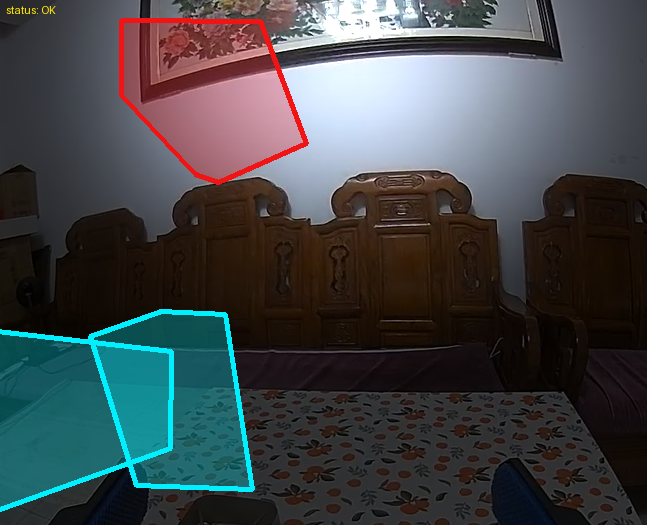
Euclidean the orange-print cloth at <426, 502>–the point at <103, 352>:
1.65 metres
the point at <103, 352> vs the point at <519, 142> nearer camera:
The point at <519, 142>
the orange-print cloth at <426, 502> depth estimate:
0.53 metres
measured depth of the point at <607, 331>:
1.33 metres
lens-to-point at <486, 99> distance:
1.48 metres
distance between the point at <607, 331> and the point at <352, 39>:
1.49 metres
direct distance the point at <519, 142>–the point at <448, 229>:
0.46 metres
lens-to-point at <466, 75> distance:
1.49 metres
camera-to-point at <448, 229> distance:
1.53 metres
